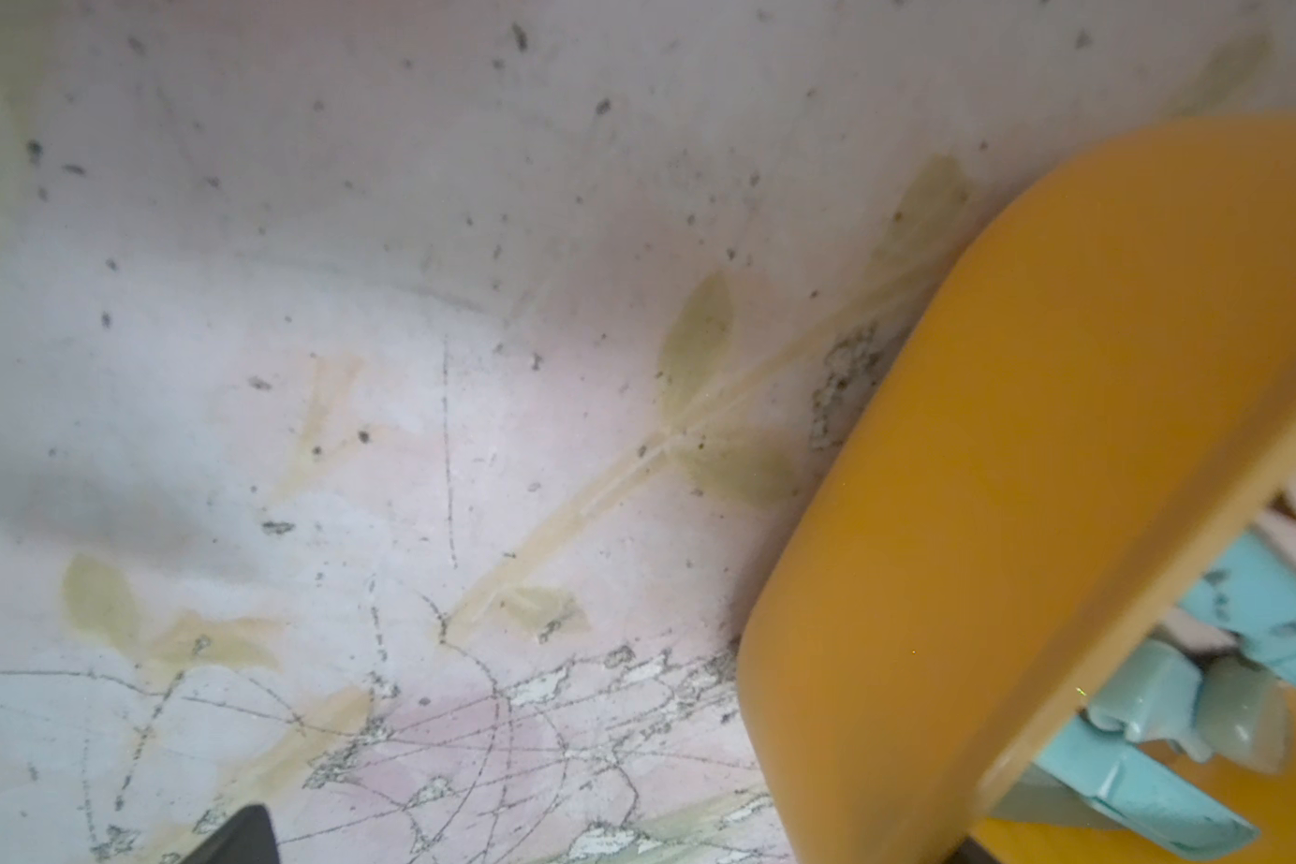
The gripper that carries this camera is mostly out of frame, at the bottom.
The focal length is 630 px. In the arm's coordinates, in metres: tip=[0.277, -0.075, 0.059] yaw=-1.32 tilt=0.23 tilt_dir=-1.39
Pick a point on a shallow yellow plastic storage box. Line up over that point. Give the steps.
Shallow yellow plastic storage box: at (1156, 336)
Where the gripper would land: (540, 629)
Offset right in the image ~ 0.064 m
Offset up in the image ~ 0.070 m
Image right, in the arm's axes = (cos(yaw), sin(yaw)) = (cos(-1.32), sin(-1.32)) = (0.248, -0.969)
Image up, in the arm's axes = (-sin(yaw), cos(yaw)) = (0.969, 0.248)
Move = offset right * image right + offset up * image up = 0.064 * (0.248, -0.969) + 0.070 * (0.969, 0.248) = (0.084, -0.045) m
Goal = tip + move = (0.277, -0.075) + (0.084, -0.045) = (0.361, -0.120) m
Distance to move = sqrt(0.084**2 + (-0.045)**2) = 0.095 m
Lined up before the move (within 0.02 m)? 0.095 >= 0.02, so no
